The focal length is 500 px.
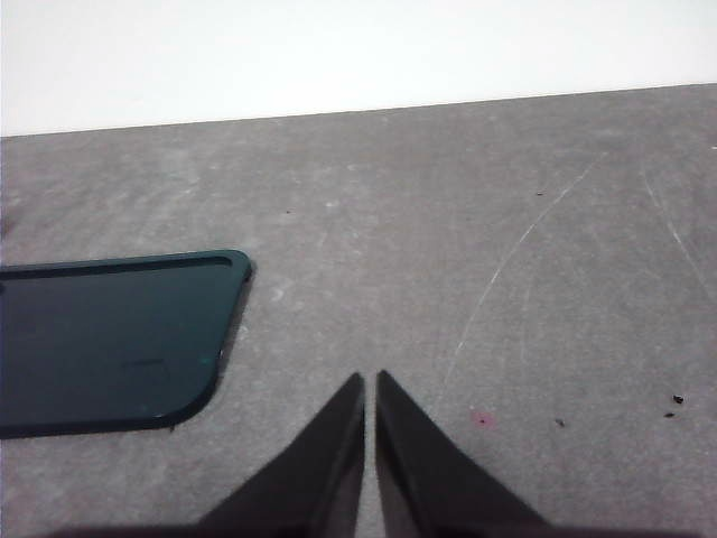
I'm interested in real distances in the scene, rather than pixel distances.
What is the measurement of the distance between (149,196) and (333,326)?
0.289 meters

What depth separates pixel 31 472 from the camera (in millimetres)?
244

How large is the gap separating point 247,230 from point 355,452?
351 mm

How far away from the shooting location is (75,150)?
24.96 inches

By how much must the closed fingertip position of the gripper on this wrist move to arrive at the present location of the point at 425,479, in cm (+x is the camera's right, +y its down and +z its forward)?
(0.8, 0.2, -4.7)

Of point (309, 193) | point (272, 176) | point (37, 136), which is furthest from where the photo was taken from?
point (37, 136)

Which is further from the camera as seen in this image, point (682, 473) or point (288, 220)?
point (288, 220)

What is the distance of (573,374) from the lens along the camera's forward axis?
0.887 feet

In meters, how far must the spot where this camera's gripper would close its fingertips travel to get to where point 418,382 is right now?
0.156

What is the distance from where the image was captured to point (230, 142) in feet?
2.020

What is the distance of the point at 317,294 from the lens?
34.7 centimetres

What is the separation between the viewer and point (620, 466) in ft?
0.735

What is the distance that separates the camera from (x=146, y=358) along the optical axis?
0.302 m

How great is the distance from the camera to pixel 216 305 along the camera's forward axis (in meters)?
0.341

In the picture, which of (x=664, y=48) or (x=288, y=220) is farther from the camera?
(x=664, y=48)

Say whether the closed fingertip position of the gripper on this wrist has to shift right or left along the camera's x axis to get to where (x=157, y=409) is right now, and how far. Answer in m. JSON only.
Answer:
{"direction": "left", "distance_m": 0.110}

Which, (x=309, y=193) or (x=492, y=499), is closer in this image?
(x=492, y=499)

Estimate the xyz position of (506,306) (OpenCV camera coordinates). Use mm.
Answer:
(89, 25, 322)

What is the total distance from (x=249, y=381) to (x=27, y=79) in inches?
24.19

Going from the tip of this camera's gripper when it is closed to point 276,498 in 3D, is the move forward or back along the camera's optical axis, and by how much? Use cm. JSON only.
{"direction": "back", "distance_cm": 5.1}

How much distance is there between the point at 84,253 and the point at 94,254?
0.41 inches

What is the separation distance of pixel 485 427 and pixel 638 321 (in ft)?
0.413

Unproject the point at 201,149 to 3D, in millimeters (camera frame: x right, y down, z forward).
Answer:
(-198, -141, 604)

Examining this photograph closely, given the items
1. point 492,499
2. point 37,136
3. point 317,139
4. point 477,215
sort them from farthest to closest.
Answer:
point 37,136
point 317,139
point 477,215
point 492,499

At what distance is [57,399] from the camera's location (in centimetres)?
27.9

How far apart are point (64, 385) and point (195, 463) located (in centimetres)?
10.4

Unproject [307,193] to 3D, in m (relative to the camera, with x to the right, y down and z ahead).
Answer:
(-0.057, -0.071, 0.481)
